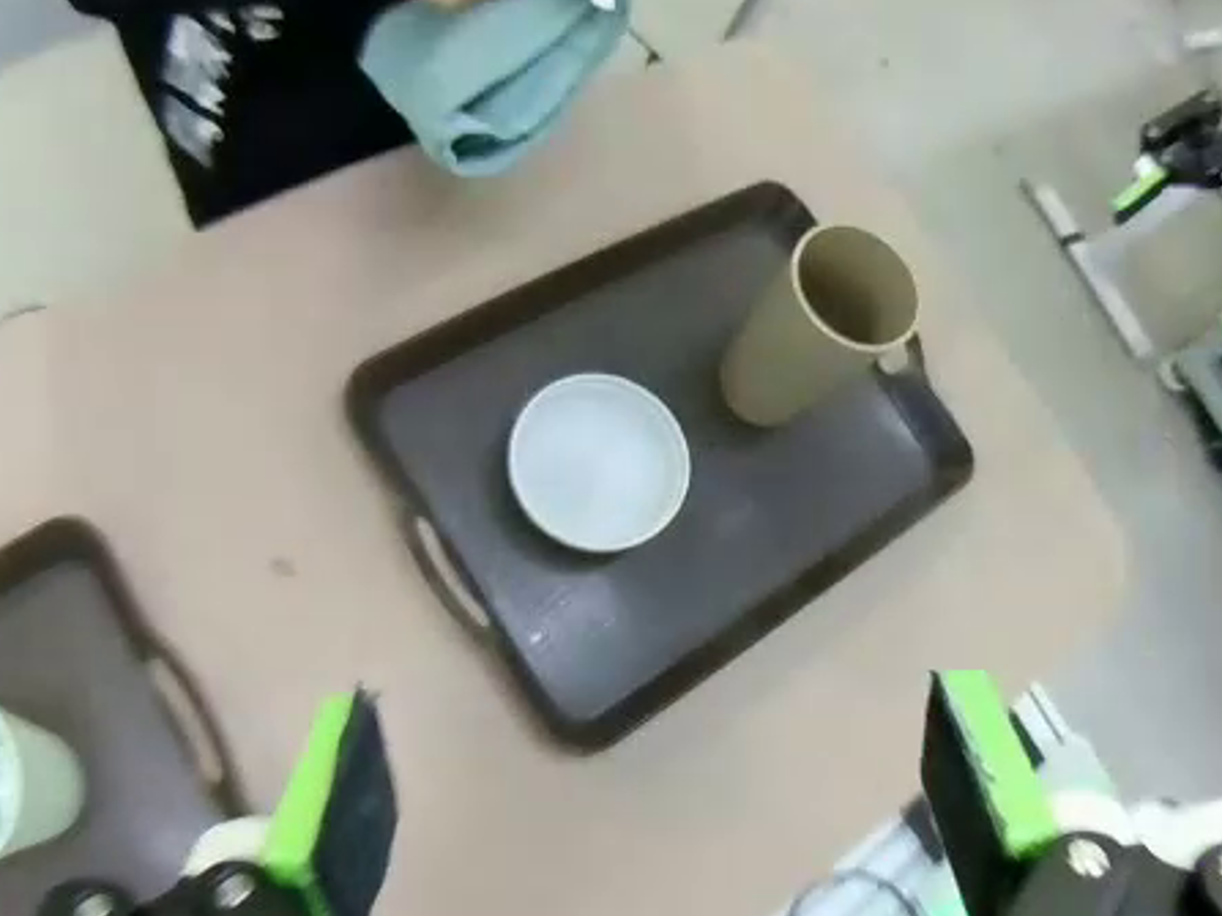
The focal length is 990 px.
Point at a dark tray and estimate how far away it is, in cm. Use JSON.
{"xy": [602, 638], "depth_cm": 62.1}
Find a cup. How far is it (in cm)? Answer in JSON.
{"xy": [859, 304], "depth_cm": 64.3}
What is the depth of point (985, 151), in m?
2.220
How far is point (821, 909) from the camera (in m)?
0.752
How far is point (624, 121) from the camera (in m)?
0.776
